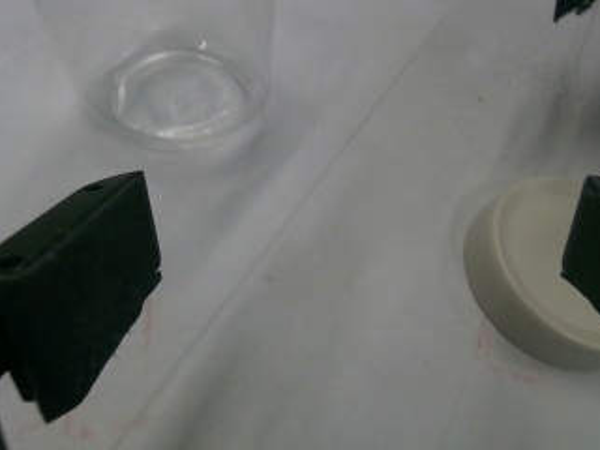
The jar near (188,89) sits 20.5 centimeters from the camera.
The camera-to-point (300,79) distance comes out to 21.8 centimeters.
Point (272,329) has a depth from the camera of 15.1 centimeters.
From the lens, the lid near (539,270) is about 15.3 centimeters away.
